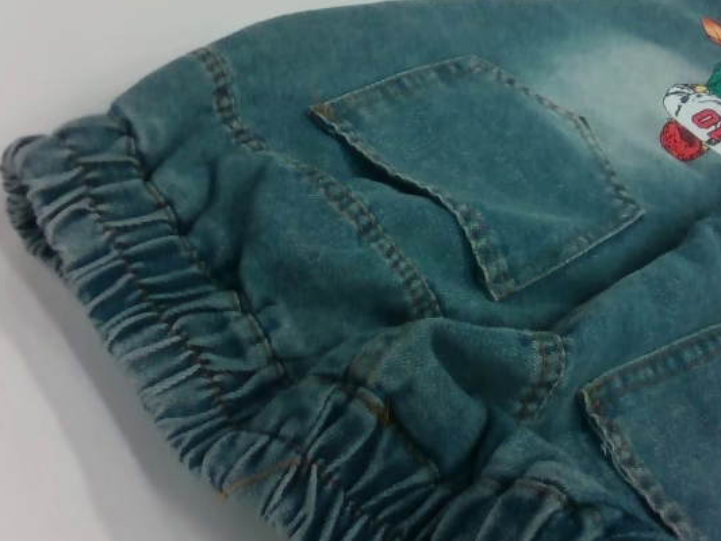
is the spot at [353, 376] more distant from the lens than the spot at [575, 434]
nope
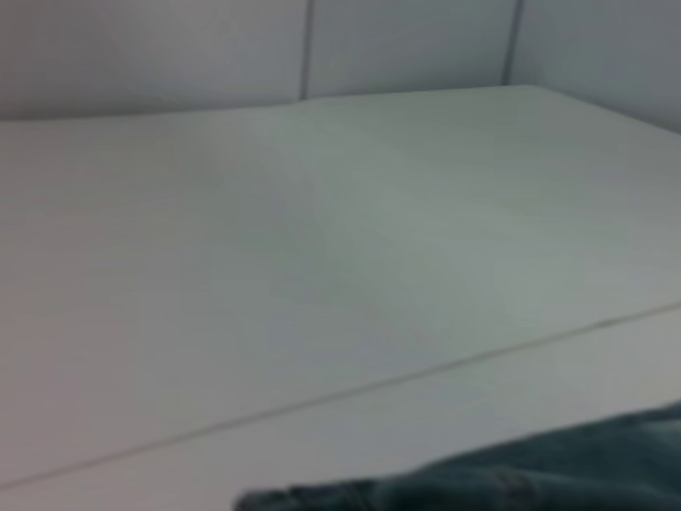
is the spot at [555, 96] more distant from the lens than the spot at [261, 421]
yep
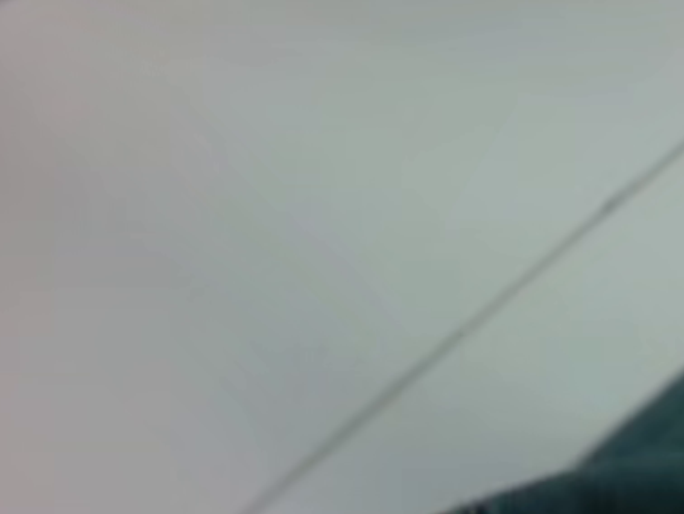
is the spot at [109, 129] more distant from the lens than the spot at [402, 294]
yep
